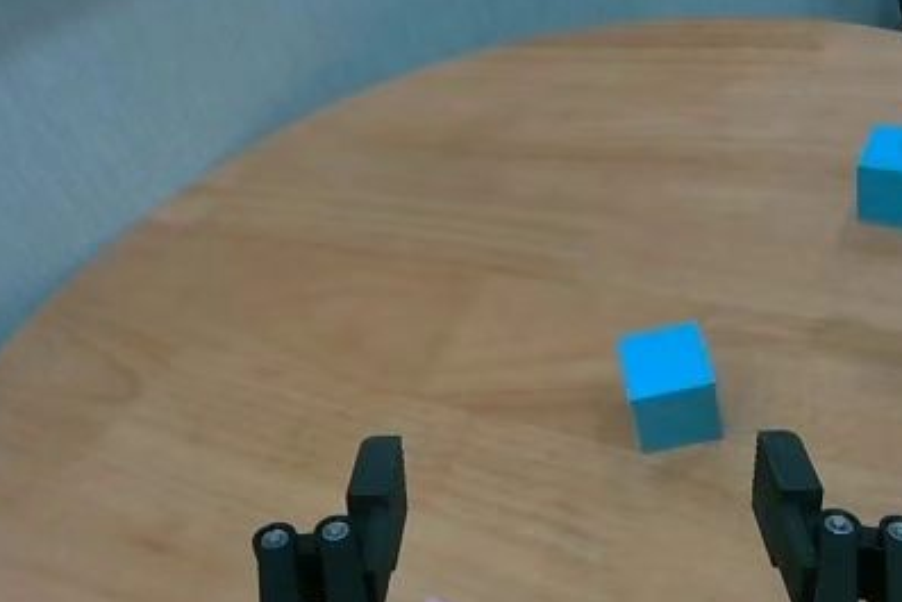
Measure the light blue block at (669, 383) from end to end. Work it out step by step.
Actual size ≈ 4.1 cm
Opposite edges: (659, 327), (681, 443)
Size in the image = √((681 − 659)² + (443 − 327)²) = 118 px
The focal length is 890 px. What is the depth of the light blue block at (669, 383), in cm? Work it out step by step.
Depth = focal length × actual size ÷ size in the image = 890 × 4.1 ÷ 118 = 30.9 cm
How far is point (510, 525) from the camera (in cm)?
31.0
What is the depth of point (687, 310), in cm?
36.7
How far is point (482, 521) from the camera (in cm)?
31.3
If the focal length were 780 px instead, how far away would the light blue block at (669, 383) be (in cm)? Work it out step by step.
Depth = focal length × actual size ÷ size in the image = 780 × 4.1 ÷ 118 = 27.1 cm
